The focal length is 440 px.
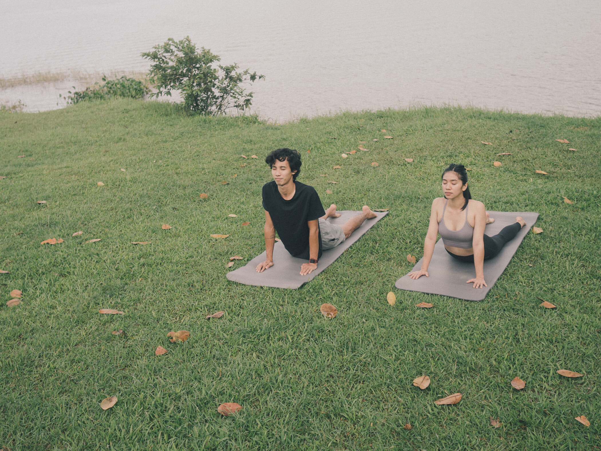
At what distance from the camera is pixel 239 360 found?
10.2 feet

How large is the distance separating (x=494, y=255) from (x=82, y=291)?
150 inches

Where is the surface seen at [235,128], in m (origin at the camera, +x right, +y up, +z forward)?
(-1.45, 2.18, 9.98)

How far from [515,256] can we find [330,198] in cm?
258

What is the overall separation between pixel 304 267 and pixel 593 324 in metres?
2.34

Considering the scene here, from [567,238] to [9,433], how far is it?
4861 mm

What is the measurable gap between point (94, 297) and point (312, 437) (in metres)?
2.47

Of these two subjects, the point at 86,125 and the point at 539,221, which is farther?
the point at 86,125

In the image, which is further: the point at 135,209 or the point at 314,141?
the point at 314,141

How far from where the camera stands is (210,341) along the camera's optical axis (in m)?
3.32

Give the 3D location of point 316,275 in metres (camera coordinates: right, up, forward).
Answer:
(0.15, -0.47, 4.11)

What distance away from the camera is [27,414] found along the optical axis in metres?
2.76

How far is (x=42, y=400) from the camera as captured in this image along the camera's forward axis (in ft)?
9.39

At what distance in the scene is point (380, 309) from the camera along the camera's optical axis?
11.7ft

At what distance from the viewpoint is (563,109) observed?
1218cm

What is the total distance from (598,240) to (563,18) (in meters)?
28.3

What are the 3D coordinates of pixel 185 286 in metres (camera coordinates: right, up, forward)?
(-1.06, -0.56, 4.10)

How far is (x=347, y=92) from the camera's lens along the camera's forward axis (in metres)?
16.0

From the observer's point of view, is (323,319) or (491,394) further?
(323,319)

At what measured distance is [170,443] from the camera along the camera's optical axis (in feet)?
8.23

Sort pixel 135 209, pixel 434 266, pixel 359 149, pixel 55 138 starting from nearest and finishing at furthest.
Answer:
1. pixel 434 266
2. pixel 135 209
3. pixel 359 149
4. pixel 55 138

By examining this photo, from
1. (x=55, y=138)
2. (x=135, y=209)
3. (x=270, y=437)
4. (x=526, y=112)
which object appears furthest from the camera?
(x=526, y=112)

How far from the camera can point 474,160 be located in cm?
694
